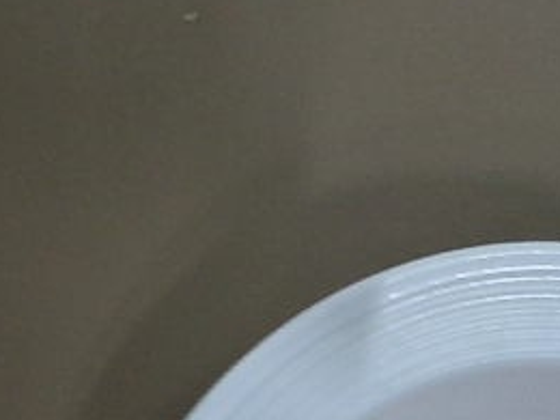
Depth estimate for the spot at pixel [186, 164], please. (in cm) approximately 27.0cm
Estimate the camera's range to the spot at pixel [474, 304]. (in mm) approximately 238mm
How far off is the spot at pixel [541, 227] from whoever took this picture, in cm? approximately 27.3cm
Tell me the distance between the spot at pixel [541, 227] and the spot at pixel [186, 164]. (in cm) approximately 9.9cm
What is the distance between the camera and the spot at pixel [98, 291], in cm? approximately 26.8cm
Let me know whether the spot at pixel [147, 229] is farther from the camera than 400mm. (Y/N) N
